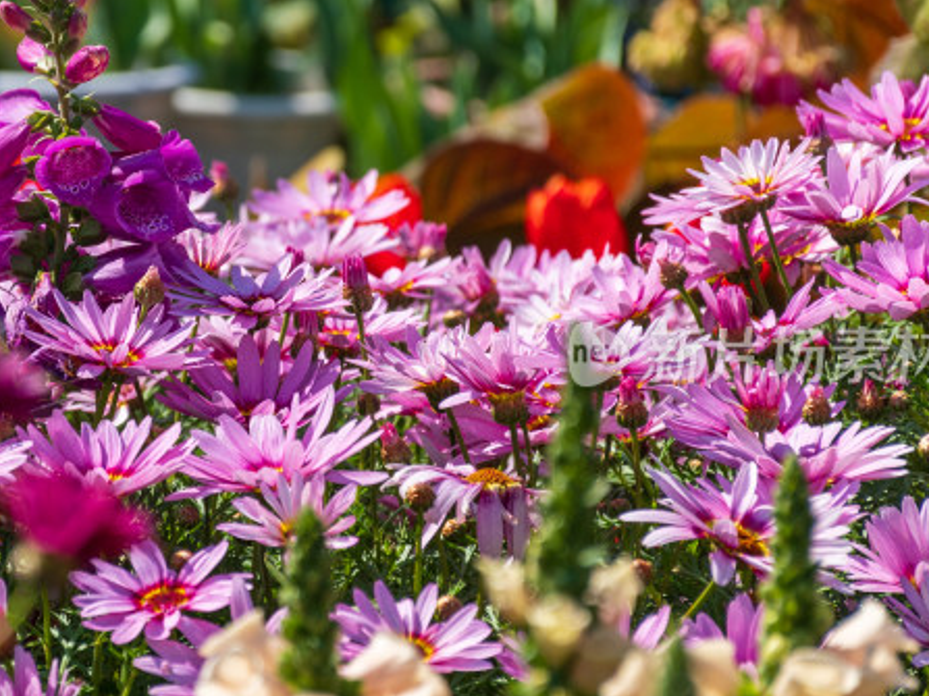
1. Estimate the actual length of the magenta flower seen at (x=275, y=449).
6.8 centimetres
2. How wide is the red flower seen at (x=574, y=217) from the gripper's point of view?
4.8 centimetres
3. Which is the closer of the two, the magenta flower seen at (x=275, y=449) or the red flower seen at (x=574, y=217)?
the magenta flower
